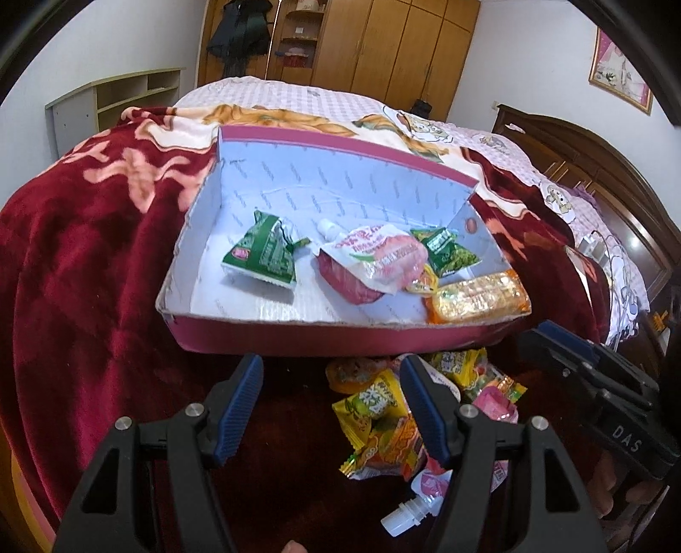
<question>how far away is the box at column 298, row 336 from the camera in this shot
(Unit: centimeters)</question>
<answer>~14.0 cm.</answer>
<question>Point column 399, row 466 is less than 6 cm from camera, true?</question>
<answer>No.</answer>
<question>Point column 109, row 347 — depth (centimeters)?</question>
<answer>~12.0 cm.</answer>
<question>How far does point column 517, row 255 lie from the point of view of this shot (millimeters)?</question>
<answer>~269 mm.</answer>
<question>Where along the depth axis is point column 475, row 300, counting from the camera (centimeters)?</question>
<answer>~19.1 cm.</answer>
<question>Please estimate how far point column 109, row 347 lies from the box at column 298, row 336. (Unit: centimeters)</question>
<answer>~12.6 cm.</answer>
